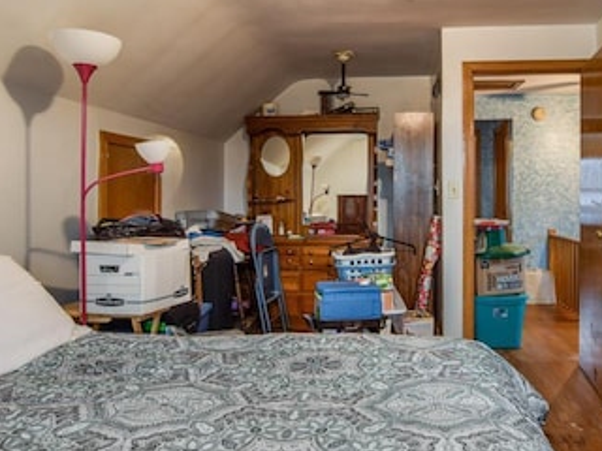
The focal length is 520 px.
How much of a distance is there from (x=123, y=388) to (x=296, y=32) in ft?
8.98

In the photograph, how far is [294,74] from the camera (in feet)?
15.5

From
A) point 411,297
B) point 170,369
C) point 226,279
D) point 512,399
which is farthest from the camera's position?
point 411,297

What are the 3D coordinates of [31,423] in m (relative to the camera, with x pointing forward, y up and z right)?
(1.28, -0.44, -0.60)

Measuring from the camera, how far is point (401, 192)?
14.0 ft

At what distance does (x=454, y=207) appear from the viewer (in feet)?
11.4

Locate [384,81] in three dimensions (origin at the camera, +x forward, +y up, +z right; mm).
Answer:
(4863, 1389, 819)

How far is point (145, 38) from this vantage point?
283 centimetres

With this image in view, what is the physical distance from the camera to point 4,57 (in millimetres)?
2305

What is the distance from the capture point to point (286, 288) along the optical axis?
14.5 feet

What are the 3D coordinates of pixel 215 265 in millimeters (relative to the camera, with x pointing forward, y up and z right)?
(3339, -244, -515)

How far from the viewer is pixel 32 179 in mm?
2628

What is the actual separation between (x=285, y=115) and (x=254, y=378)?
141 inches

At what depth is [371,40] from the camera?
370cm

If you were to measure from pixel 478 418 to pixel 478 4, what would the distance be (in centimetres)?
255

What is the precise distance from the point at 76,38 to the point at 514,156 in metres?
4.45

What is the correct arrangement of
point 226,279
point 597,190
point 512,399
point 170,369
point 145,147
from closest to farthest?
point 512,399 → point 170,369 → point 145,147 → point 597,190 → point 226,279

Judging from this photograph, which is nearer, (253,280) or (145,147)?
(145,147)

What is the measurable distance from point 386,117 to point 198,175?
1.82 metres

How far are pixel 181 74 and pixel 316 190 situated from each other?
1724mm

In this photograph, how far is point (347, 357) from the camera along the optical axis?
1680 millimetres

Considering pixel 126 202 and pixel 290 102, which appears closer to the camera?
pixel 126 202

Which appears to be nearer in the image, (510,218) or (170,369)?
(170,369)
